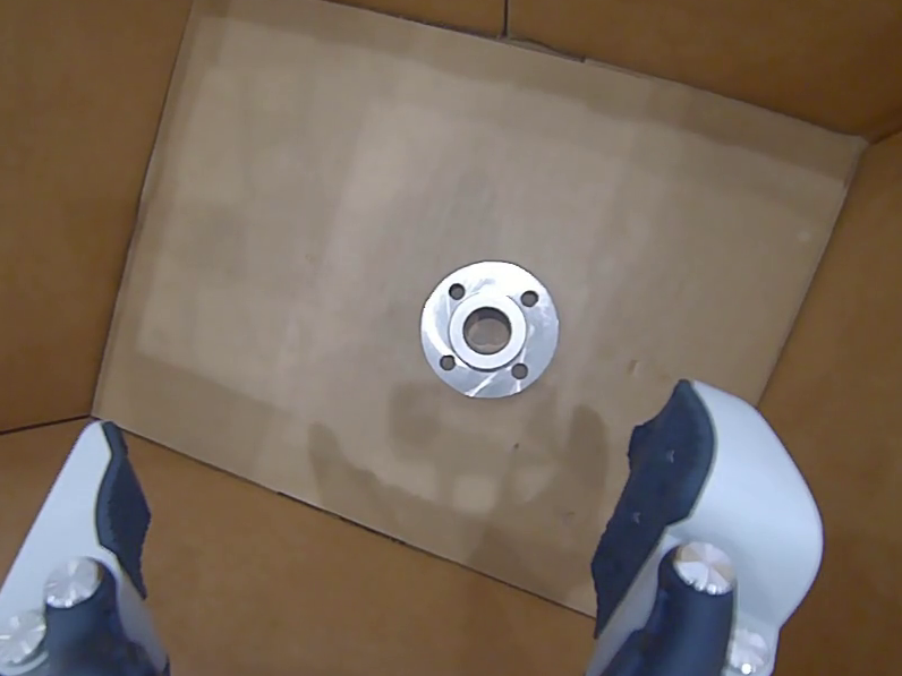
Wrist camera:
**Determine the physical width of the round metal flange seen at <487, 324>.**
About 0.057 m

